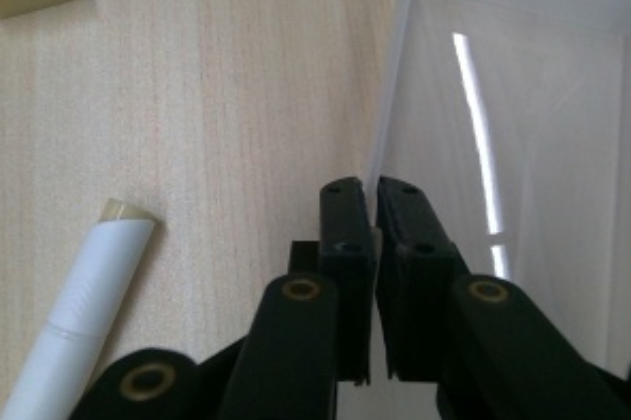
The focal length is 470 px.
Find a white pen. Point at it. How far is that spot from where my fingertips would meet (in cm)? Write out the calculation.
Where the fingertips would meet: at (358, 208), depth ≈ 11.2 cm
White pen: at (56, 372), depth ≈ 9.4 cm
Ahead = object depth − fingertip depth = 9.4 − 11.2 = -1.8 cm
Right of the fingertips ≈ -6.3 cm
Down from the fingertips ≈ 3.2 cm
Straight-line distance = √(ahead² + right² + down²) = √((-1.8)² + (-6.3)² + 3.2²) = 7.3 cm
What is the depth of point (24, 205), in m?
0.109
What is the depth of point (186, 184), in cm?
11.4
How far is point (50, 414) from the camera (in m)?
0.093
